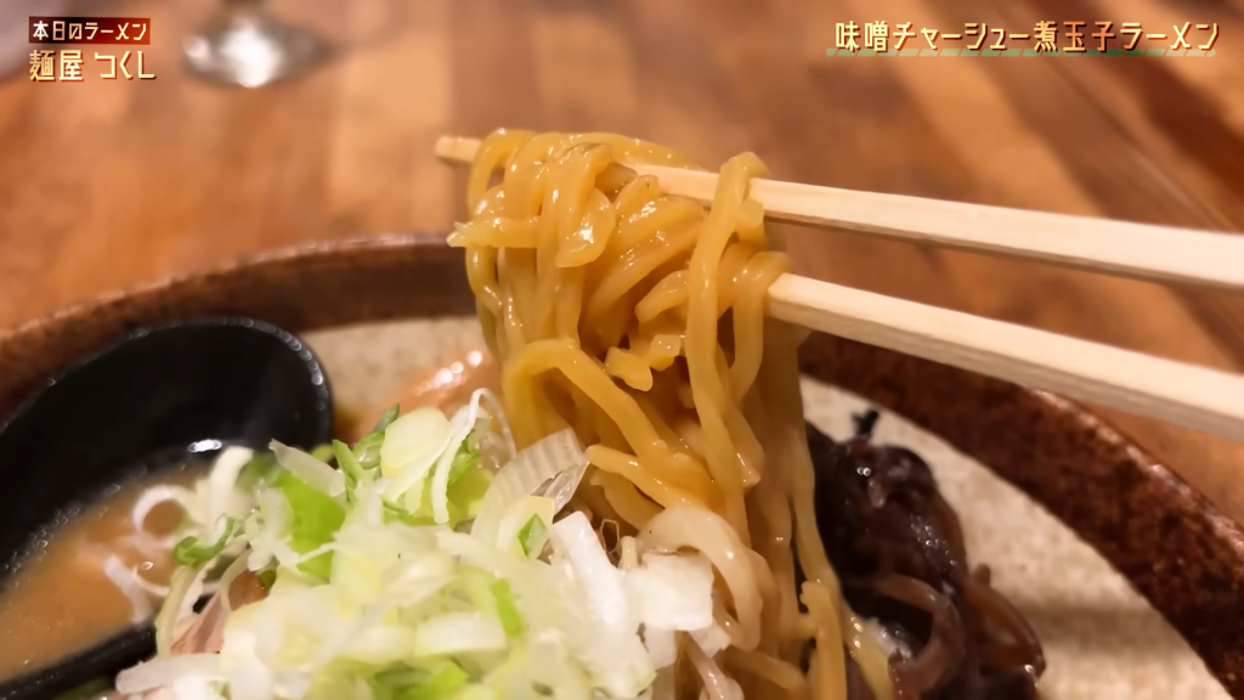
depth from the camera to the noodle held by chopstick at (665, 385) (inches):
6.6
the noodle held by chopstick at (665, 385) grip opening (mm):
36
